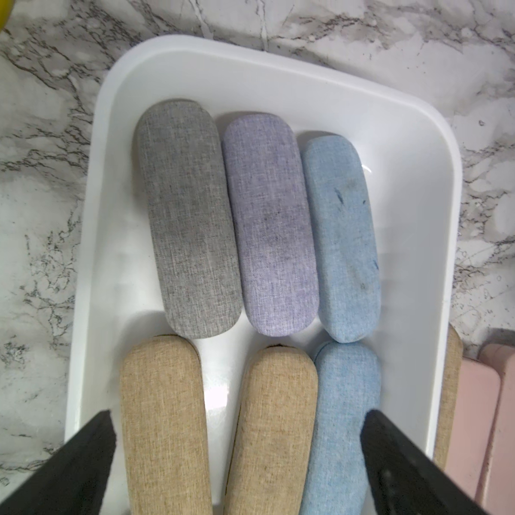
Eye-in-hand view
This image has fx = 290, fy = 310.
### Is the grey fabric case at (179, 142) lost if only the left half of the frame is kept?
no

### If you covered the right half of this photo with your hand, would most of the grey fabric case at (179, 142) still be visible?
yes

